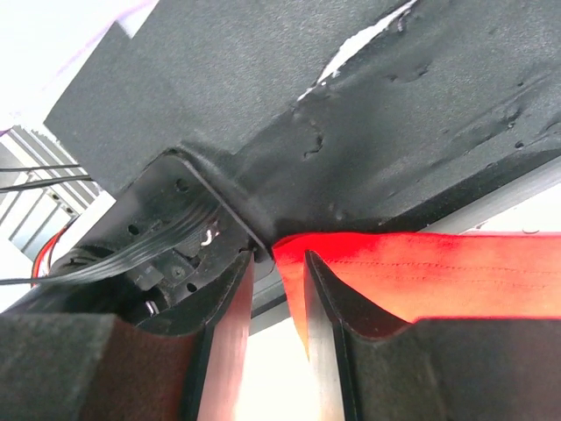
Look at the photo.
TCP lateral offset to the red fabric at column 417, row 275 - 2.2 inches right
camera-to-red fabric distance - 5.5 inches
